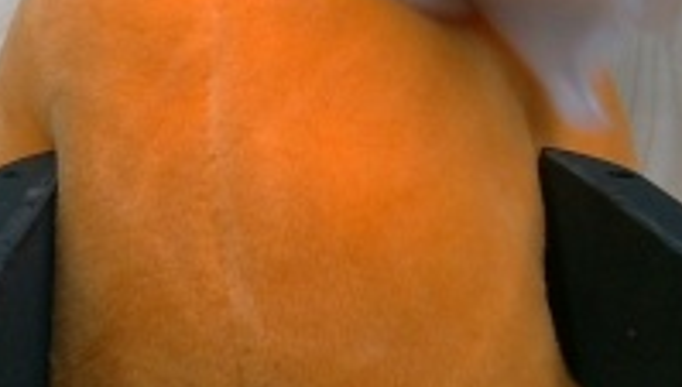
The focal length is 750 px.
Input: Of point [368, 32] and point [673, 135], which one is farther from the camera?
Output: Point [673, 135].
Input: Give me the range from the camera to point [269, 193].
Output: 7.0cm.
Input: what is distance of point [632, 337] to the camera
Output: 8.2cm.
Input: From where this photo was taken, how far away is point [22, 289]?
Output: 7.0cm.
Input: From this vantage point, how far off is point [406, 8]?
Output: 7.9cm.
